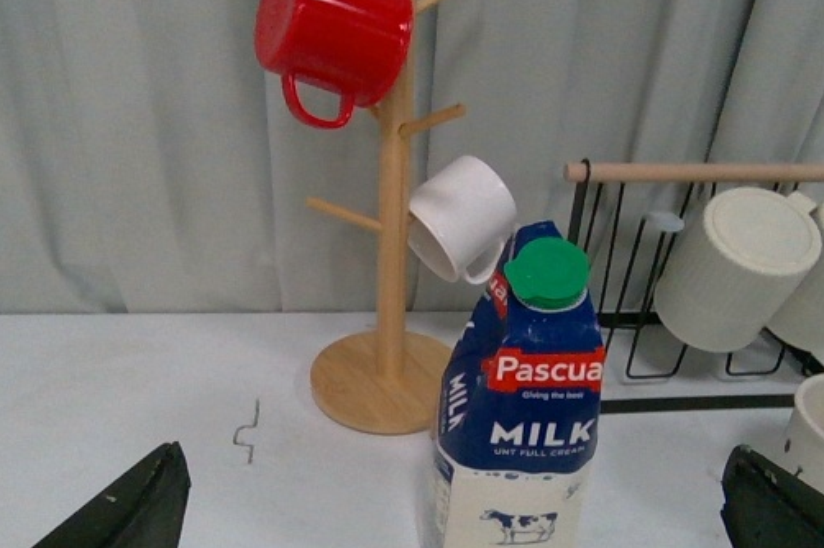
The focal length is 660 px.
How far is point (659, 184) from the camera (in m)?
0.529
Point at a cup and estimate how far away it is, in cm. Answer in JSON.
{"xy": [335, 23], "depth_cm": 34.4}
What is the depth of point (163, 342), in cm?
58.9
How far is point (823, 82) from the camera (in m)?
0.501
